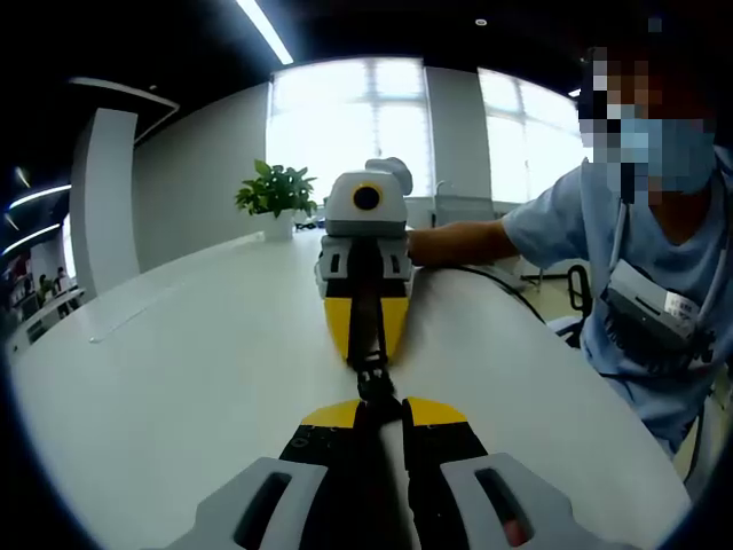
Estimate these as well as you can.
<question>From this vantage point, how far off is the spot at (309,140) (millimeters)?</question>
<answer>2112 millimeters</answer>
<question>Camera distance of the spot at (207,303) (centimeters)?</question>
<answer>30.2 centimeters</answer>
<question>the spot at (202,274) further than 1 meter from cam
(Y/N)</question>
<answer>N</answer>
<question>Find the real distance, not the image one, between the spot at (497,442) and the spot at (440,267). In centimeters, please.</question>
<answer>32.5 centimeters</answer>
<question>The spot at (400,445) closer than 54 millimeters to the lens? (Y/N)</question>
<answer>N</answer>
